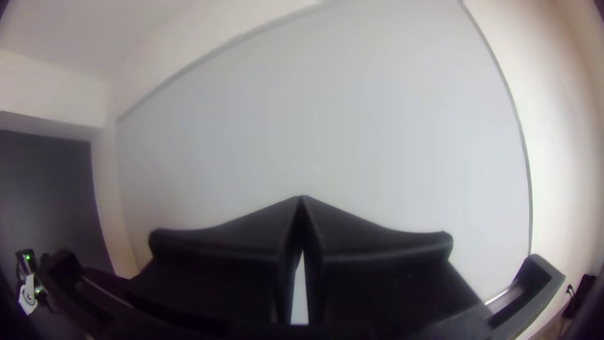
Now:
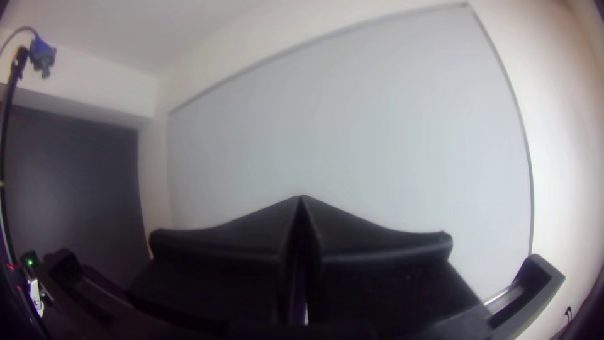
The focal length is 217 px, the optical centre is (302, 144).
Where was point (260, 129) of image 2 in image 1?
[210, 130]
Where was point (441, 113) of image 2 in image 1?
[428, 98]
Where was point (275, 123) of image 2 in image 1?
[227, 121]
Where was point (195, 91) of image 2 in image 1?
[141, 92]
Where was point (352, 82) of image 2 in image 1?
[319, 66]
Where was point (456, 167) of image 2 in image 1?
[450, 160]
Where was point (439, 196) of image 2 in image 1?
[433, 196]
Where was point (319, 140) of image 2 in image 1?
[282, 139]
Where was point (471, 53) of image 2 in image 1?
[456, 32]
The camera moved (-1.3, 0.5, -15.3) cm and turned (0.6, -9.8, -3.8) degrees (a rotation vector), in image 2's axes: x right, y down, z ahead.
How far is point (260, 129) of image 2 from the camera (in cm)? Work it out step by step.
Match in image 1: (210, 130)
Lens distortion: too large to triangulate
Estimated depth ≈ 92.1 cm
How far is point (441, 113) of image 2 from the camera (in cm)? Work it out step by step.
Match in image 1: (428, 98)
Lens distortion: too large to triangulate
Estimated depth ≈ 62.5 cm
